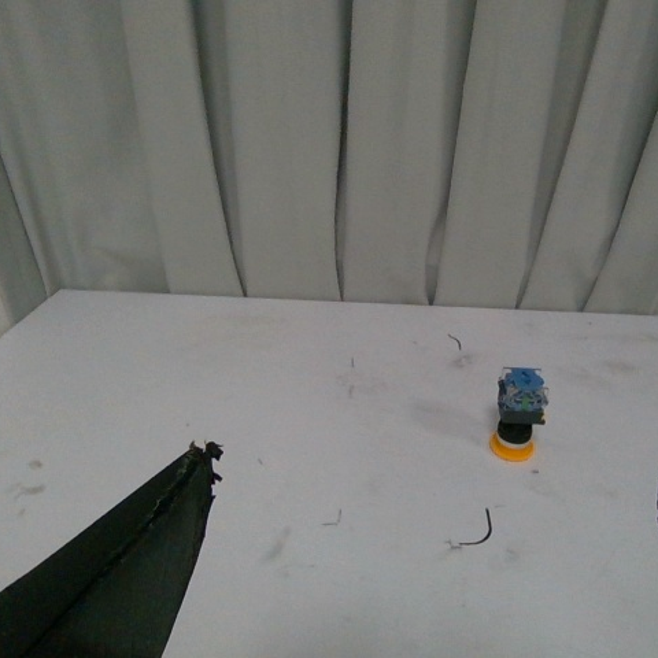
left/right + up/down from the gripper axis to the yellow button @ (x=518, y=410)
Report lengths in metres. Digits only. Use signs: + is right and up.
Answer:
[0.105, -0.207]
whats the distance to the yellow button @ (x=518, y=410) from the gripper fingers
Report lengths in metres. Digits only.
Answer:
0.364
